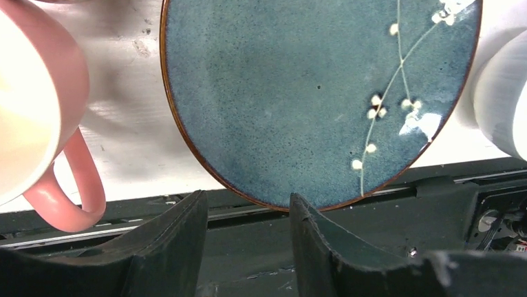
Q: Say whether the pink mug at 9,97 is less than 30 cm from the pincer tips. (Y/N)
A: Y
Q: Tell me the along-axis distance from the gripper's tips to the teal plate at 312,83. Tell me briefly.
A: Still 8.8 cm.
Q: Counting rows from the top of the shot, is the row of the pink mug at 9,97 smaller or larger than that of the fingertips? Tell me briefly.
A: The row number is smaller for the pink mug at 9,97.
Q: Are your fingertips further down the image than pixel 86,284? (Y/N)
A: N.
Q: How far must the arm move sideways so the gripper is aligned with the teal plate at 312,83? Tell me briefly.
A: Best guess: 4.1 cm to the right.
